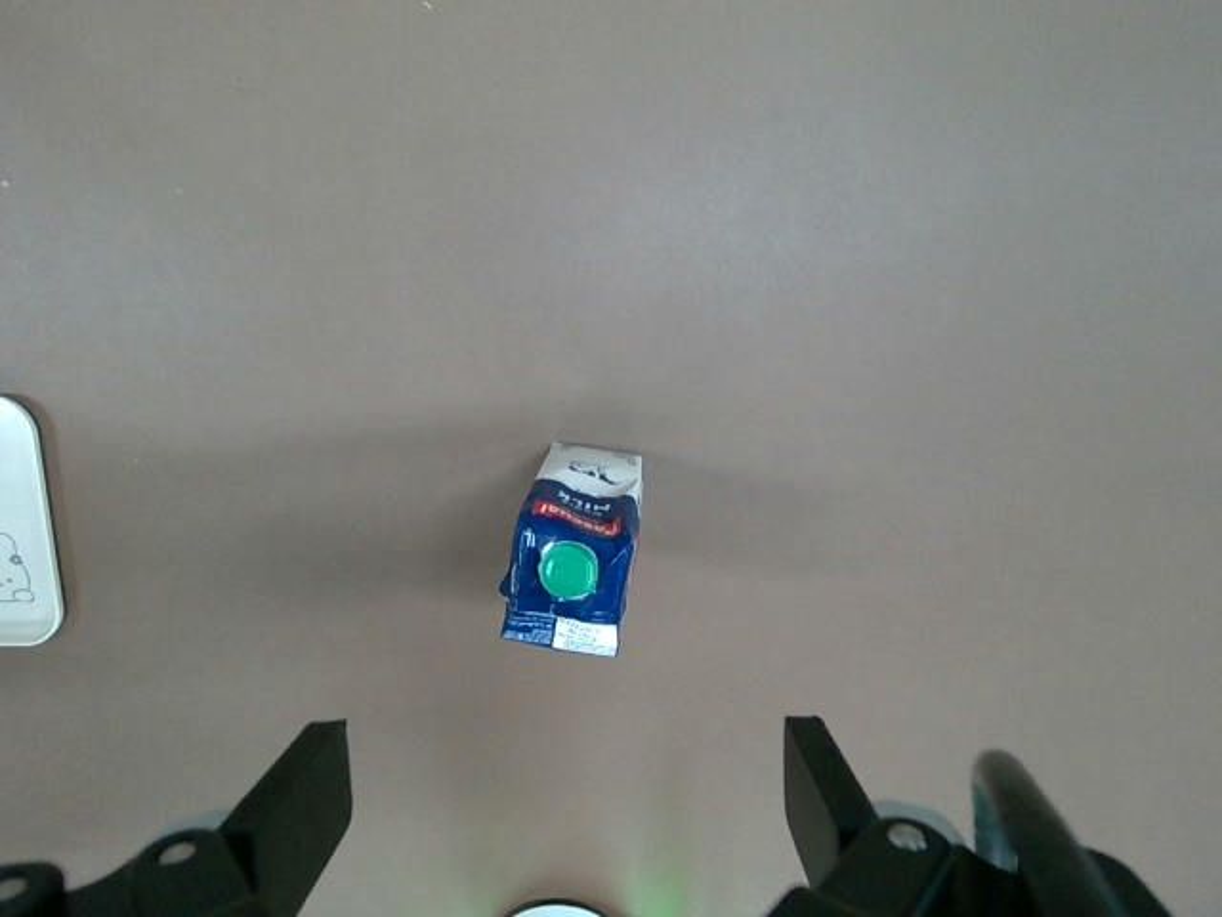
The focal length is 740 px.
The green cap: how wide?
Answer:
Approximately 34 millimeters
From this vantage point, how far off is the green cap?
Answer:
Approximately 419 millimeters
